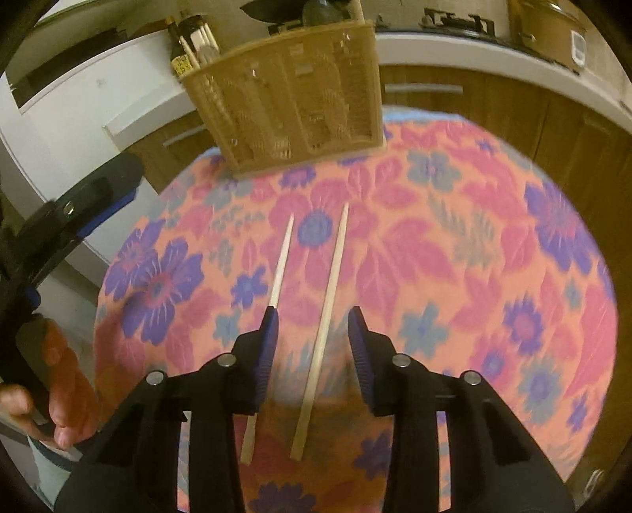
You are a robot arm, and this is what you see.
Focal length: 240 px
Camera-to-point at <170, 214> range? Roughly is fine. approx. 0.27 m
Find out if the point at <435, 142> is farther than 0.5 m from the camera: no
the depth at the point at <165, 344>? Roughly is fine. approx. 0.18 m
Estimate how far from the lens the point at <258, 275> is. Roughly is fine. approx. 0.19 m
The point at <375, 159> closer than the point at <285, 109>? no
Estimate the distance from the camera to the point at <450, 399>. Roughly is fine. approx. 0.06 m
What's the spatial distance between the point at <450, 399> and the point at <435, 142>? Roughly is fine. approx. 0.27 m
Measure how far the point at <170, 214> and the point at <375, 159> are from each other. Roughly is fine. approx. 0.26 m
